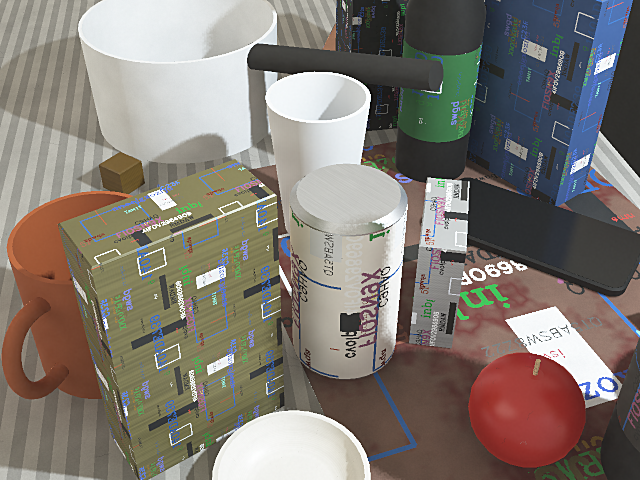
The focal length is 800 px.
Depth comparison between the phone at [551, 238] and the box at [181, 312]: which is farther?
=> phone
How long would a straight line from the spot at pixel [190, 127] to the cup at [310, 137] be? Measure in inches.
=> 6.7
distance from camera to the spot at pixel [329, 191]? Measure in inches.
=> 17.5
What depth would a depth sensor at the camera report for the cup at [310, 137]? Measure in inches.
=> 21.0
How far off is the spot at pixel [190, 127] from whoever took this picture? Measure in inches.
=> 26.2
How far off is the spot at pixel [614, 207] from whoever took this picture? Measure in inches.
=> 25.2
Compared to the spot at pixel [126, 228], how much farther from the lens is the spot at pixel [563, 184]? Measure in inches.
=> 10.4
What's the camera depth reading for the pot at [207, 89]? Measure in inches.
=> 25.5
